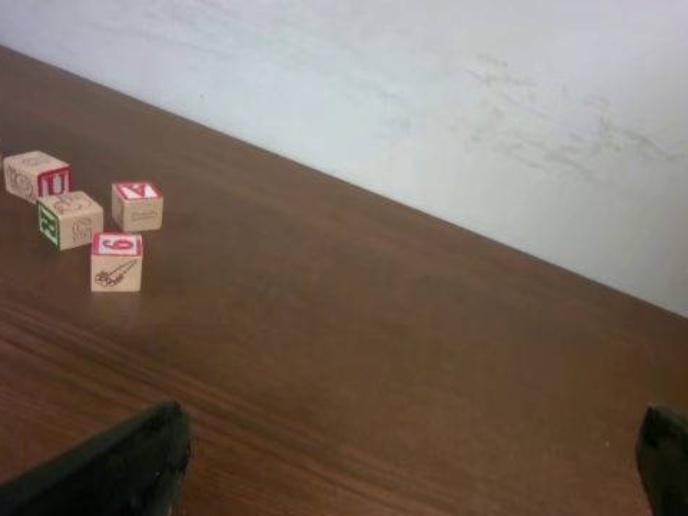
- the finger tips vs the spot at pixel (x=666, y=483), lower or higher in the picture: higher
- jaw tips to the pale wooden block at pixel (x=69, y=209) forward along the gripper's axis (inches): 9.6
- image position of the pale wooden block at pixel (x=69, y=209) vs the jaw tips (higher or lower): higher
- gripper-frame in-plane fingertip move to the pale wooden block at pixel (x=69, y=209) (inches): 9.8 left, 1.4 down
